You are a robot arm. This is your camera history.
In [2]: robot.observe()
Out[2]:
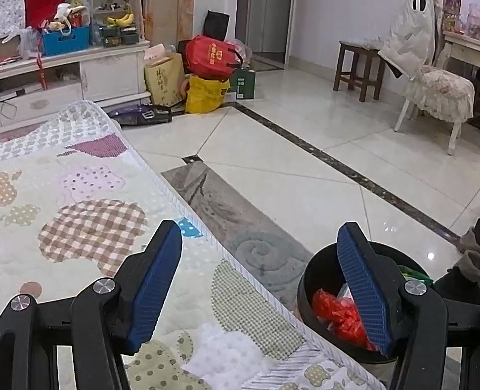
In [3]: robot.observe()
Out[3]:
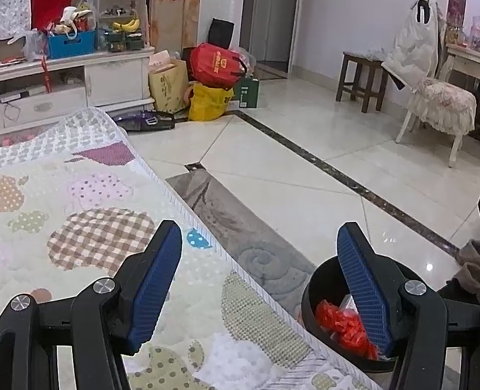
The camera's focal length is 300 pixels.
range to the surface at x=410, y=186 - 1.46 m
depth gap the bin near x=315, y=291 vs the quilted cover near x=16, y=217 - 0.08 m
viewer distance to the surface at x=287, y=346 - 0.24 m
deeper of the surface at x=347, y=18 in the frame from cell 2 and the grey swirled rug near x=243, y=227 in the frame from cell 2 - the surface at x=347, y=18 in the frame from cell 2
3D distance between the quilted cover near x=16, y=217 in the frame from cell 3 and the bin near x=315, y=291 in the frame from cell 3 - 0.42 m
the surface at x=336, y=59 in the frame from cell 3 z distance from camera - 2.82 m
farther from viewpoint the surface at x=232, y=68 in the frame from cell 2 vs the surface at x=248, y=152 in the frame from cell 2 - the surface at x=232, y=68 in the frame from cell 2
